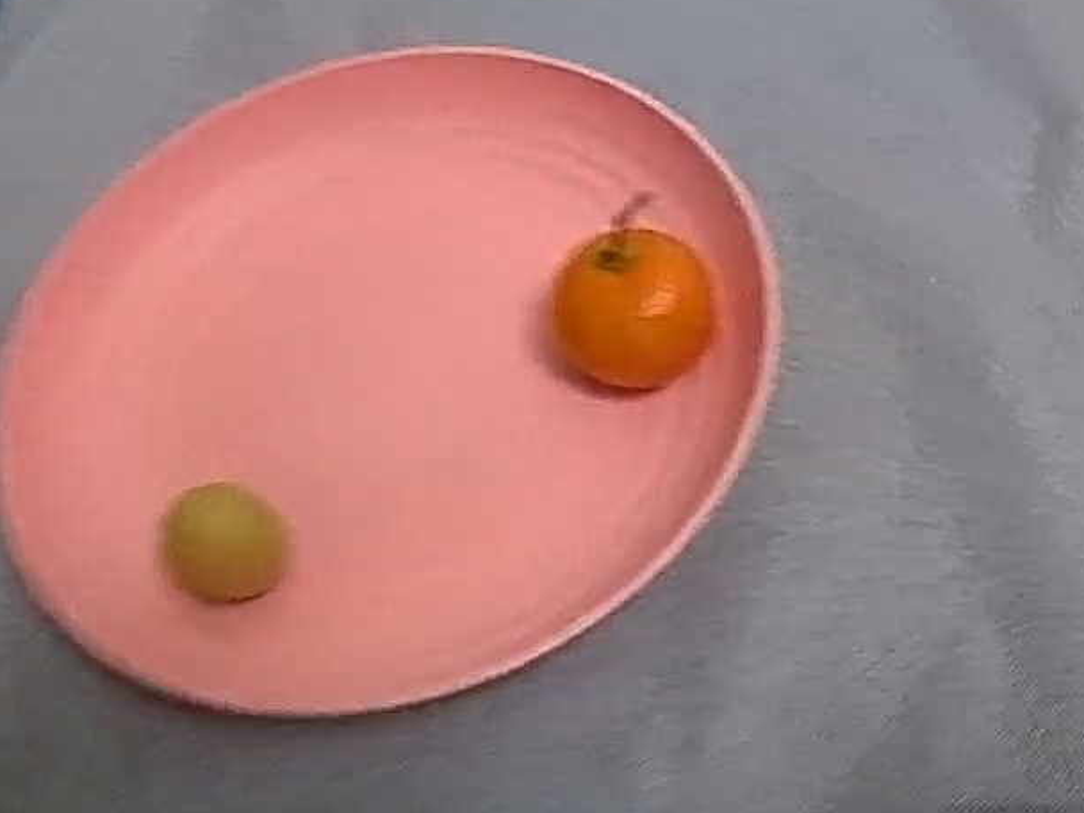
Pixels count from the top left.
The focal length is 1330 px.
Operator: Which one would leave more free room on a small plate if set down on it, the pink plate at [284, 266] or the yellow-green fruit at [225, 542]?
Robot: The yellow-green fruit
Operator: Someone directly behind the camera, looking where it looks, wants to face the yellow-green fruit at [225, 542]. Should they turn right or left?
Robot: Left
Operator: If someone claimed the pink plate at [284, 266] is smaller than the yellow-green fruit at [225, 542], would they be in error?
Robot: Yes
